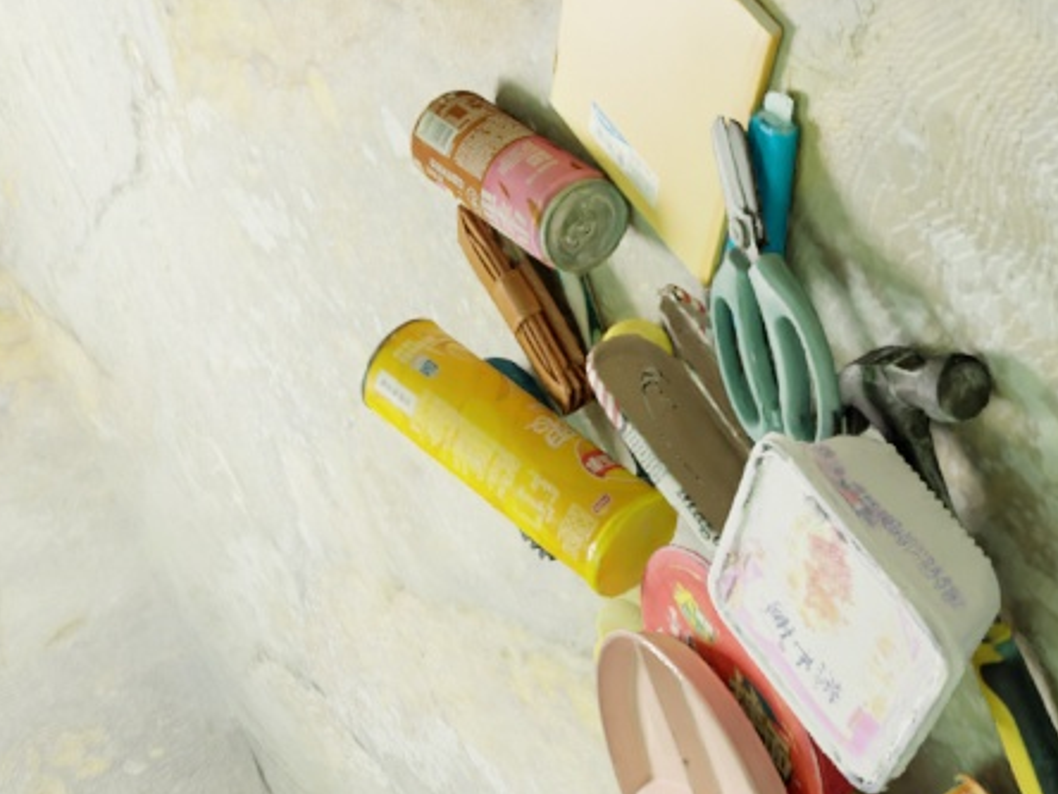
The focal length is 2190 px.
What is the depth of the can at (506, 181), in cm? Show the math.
Edges: (422, 111), (616, 249)
Real size across the view ≈ 13.2 cm
Apparent size = √((616 − 422)² + (249 − 111)²) = 238 px
Depth = focal length × real size ÷ apparent size = 2190 × 13.2 ÷ 238 = 121.5 cm
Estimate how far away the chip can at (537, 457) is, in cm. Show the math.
Edges: (377, 349), (650, 559)
Real size across the view ≈ 20.9 cm
Apparent size = √((650 − 377)² + (559 − 349)²) = 344 px
Depth = focal length × real size ÷ apparent size = 2190 × 20.9 ÷ 344 = 133.1 cm
